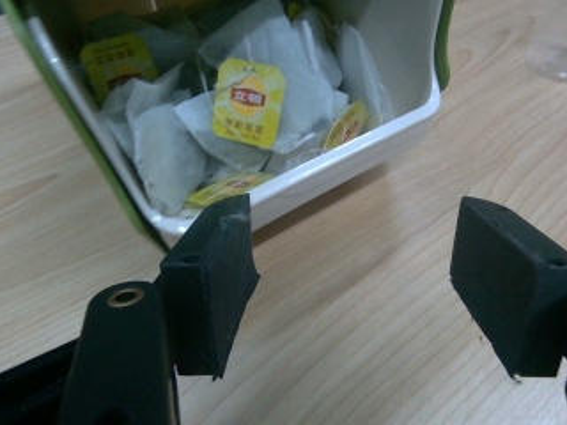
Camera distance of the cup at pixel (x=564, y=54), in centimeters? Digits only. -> 24.8
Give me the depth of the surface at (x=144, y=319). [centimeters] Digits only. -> 6.6
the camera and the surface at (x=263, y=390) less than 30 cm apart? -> yes
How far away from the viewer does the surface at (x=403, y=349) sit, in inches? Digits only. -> 6.6
